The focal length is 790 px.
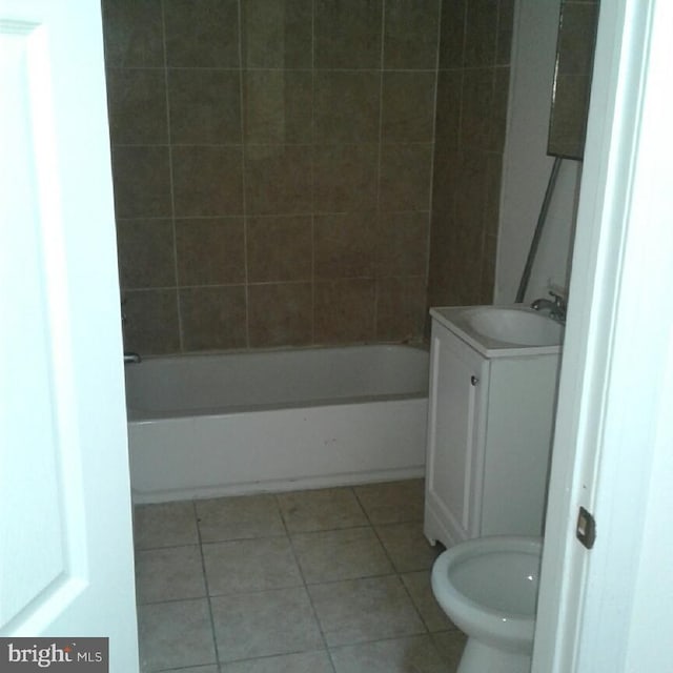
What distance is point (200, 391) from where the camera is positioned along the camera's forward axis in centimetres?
383

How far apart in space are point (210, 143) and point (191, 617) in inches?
82.5

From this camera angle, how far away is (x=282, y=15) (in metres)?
3.50

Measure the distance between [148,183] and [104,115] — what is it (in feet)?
9.04

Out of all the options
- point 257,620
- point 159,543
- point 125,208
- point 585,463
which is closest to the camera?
point 585,463

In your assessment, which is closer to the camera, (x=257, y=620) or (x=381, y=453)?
(x=257, y=620)

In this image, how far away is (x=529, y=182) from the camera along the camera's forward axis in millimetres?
2912

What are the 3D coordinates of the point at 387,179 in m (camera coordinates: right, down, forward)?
(0.25, -0.76, 3.83)

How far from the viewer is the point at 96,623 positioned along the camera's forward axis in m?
1.05

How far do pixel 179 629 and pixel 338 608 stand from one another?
0.49 meters

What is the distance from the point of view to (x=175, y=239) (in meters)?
3.68

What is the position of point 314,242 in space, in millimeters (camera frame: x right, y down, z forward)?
(-104, -456, 3842)

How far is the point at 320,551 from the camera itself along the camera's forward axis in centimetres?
280

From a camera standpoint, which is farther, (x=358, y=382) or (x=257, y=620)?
(x=358, y=382)

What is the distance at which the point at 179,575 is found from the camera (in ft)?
8.70

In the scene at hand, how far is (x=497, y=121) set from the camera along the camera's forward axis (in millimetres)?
3102

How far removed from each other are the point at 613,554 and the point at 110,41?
121 inches

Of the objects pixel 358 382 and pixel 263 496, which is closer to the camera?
pixel 263 496

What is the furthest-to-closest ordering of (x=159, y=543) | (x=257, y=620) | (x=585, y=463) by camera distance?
(x=159, y=543), (x=257, y=620), (x=585, y=463)

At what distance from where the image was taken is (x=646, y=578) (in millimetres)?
1135

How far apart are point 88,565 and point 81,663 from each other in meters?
0.13

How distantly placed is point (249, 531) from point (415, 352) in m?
1.38

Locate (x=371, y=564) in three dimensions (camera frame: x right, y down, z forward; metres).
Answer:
(0.12, 0.78, 2.72)
